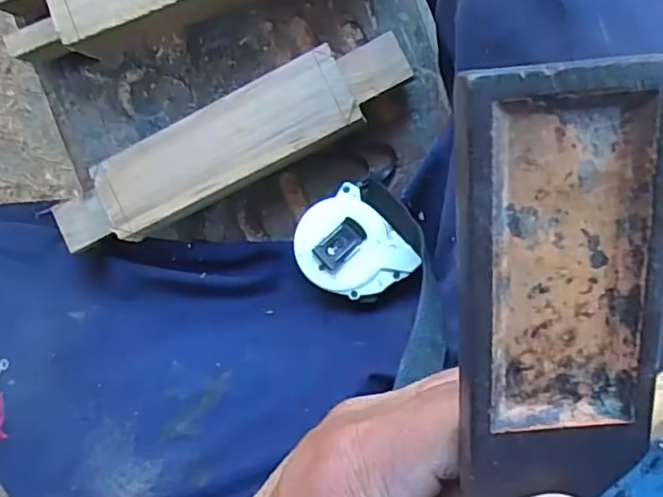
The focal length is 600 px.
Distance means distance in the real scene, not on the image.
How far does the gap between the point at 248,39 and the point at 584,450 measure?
0.336 m

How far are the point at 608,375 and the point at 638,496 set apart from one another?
0.123 ft

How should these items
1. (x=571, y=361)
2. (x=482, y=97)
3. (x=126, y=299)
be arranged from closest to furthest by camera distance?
(x=482, y=97) → (x=571, y=361) → (x=126, y=299)

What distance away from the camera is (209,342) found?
37.2cm

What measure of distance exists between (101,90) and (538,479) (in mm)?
375

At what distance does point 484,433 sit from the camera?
13.3 centimetres

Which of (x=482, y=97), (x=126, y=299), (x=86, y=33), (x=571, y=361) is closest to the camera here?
(x=482, y=97)

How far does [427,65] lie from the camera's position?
0.387 meters

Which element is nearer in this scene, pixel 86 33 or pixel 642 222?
pixel 642 222

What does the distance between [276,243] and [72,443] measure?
0.175 meters

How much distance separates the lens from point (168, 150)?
37.6 centimetres

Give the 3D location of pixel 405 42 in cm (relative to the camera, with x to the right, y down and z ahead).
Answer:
(4.8, -13.2, 38.7)

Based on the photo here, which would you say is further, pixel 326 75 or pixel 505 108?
pixel 326 75

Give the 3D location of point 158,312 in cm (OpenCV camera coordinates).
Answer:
(-11.1, 4.1, 38.8)

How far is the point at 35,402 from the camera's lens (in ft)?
1.207

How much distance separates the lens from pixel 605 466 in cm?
13.6

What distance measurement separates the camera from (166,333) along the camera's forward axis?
378 mm

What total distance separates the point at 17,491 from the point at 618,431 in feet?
1.177

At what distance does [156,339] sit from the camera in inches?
14.80

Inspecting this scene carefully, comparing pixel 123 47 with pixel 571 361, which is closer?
pixel 571 361

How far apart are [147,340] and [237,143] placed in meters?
0.135

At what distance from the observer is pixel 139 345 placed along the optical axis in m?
0.374

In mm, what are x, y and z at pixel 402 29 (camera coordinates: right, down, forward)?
(46, -141, 386)
